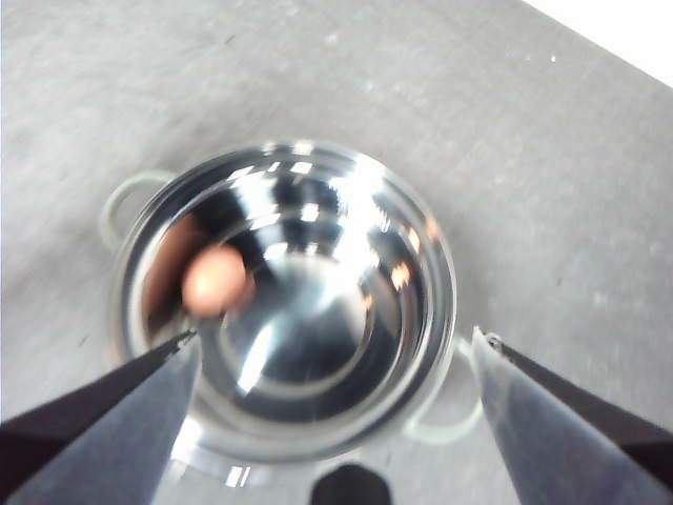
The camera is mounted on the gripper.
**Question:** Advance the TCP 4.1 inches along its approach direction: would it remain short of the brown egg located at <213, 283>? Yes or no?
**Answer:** Yes.

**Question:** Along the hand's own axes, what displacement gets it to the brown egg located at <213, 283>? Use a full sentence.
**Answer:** It's 4.0 inches to the left, 3.3 inches down and 8.6 inches forward in the gripper's frame.

